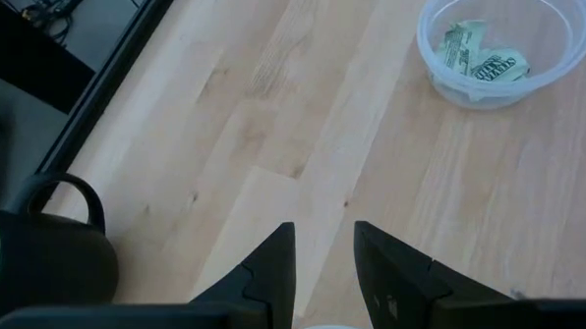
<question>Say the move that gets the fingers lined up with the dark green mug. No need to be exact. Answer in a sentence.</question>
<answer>Along its own axes, the gripper should go toward the dark green mug by 18 cm left and 7 cm down.</answer>
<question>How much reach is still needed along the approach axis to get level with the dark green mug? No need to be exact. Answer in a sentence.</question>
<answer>Only counting the approach direction, the dark green mug is forward of the fingertip plane by 8 cm.</answer>
